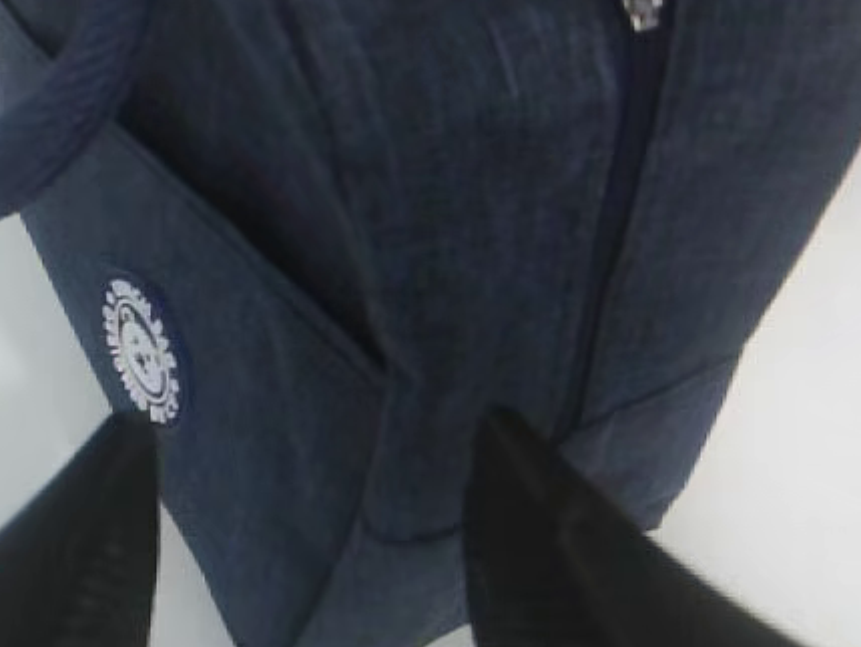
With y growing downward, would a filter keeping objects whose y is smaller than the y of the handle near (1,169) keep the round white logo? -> no
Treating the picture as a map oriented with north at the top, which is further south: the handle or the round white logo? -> the round white logo
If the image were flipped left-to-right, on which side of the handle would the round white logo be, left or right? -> left
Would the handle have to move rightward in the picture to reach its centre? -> yes
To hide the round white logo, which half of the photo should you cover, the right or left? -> left
